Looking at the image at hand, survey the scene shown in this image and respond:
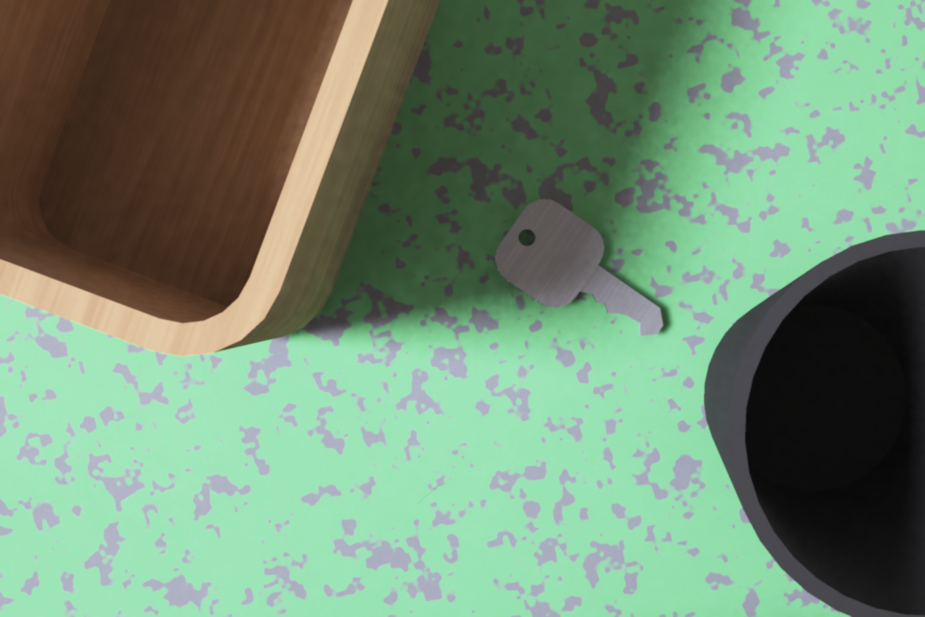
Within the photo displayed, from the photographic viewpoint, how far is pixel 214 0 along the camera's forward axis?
29.8 cm

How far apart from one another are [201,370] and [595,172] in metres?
0.11

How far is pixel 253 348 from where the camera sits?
302 mm

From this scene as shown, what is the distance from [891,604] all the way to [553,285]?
0.11 metres

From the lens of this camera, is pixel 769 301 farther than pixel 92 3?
No

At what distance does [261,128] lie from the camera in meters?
0.30

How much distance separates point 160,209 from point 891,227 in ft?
0.57

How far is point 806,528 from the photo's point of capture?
0.866ft

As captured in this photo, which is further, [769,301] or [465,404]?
[465,404]

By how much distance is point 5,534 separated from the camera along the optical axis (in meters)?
0.30

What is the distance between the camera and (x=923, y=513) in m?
0.27

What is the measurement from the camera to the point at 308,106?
0.979 ft

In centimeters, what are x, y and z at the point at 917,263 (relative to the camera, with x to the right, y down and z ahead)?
(8.7, -0.9, 23.9)

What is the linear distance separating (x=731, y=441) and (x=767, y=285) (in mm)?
87

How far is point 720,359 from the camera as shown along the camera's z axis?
272 mm

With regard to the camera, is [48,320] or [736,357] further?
[48,320]

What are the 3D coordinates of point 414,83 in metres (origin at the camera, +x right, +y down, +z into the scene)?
(-0.012, -0.054, 0.301)
